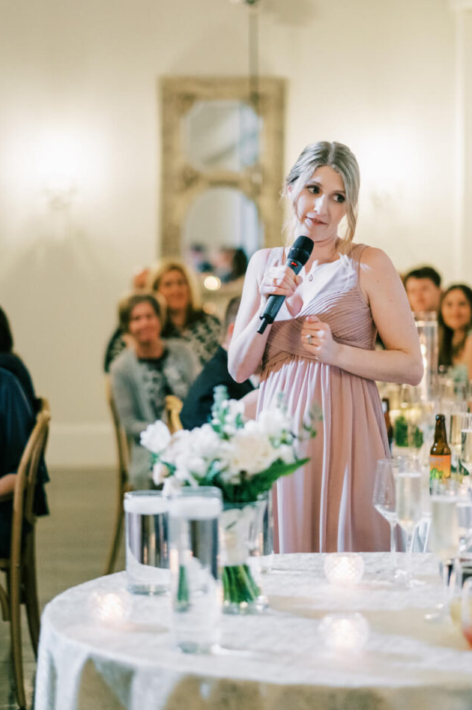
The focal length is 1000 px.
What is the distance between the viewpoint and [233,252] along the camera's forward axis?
9829mm

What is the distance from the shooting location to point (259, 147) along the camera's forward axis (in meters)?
9.81

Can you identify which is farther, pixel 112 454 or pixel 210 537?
pixel 112 454

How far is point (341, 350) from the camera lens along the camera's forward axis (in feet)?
7.85

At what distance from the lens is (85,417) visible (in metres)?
9.77

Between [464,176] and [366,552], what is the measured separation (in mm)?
8107

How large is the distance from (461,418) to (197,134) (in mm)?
7393

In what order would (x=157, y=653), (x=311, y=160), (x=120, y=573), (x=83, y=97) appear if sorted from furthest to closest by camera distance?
1. (x=83, y=97)
2. (x=311, y=160)
3. (x=120, y=573)
4. (x=157, y=653)

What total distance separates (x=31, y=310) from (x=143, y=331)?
440 centimetres

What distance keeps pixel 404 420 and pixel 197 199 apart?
21.8 feet

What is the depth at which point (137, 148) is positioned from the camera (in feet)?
31.9

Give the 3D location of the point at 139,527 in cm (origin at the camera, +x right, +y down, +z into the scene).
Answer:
(-17, 30, 172)

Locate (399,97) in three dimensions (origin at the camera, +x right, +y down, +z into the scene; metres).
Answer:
(1.61, -2.53, 9.83)

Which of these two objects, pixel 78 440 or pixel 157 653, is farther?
pixel 78 440

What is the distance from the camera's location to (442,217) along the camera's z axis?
9.90m

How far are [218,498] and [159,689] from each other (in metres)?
0.30

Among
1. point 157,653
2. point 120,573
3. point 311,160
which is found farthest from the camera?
point 311,160

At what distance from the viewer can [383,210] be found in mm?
9829

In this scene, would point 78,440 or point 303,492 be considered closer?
point 303,492

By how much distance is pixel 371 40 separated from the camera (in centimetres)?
978

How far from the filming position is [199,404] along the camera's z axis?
3.67m

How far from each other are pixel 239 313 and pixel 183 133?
7.58 meters

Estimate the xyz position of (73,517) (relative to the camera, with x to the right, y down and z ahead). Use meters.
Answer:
(-1.09, 1.09, 6.70)
